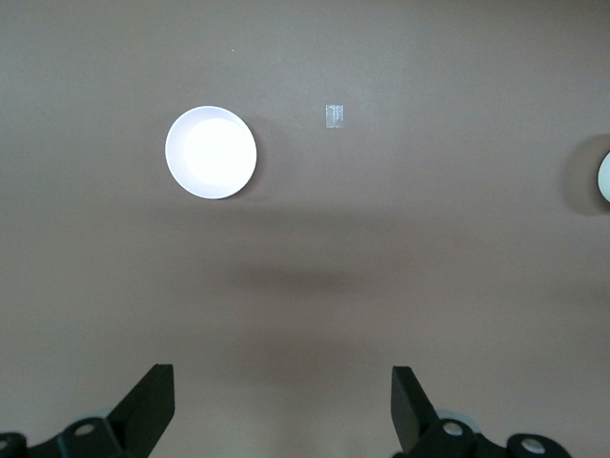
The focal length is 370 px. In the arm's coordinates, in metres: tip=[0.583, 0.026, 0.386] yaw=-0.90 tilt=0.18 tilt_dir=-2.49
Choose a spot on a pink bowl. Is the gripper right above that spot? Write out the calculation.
Pink bowl: at (211, 151)
Spot straight below the gripper: (301, 205)
Gap right in the image: about -0.126 m
Gap up in the image: about 0.081 m
Image right, in the arm's axes = (cos(yaw), sin(yaw)) = (cos(-0.90), sin(-0.90)) = (0.622, -0.783)
Image up, in the arm's axes = (-sin(yaw), cos(yaw)) = (0.783, 0.622)
Move = gap right * image right + gap up * image up = -0.126 * (0.622, -0.783) + 0.081 * (0.783, 0.622) = (-0.015, 0.149) m
Goal = tip + move = (0.583, 0.026) + (-0.015, 0.149) = (0.568, 0.175) m
Distance to move = sqrt((-0.015)^2 + 0.149^2) = 0.150 m
Lined up (within 0.02 m)? 0.150 >= 0.02, so no
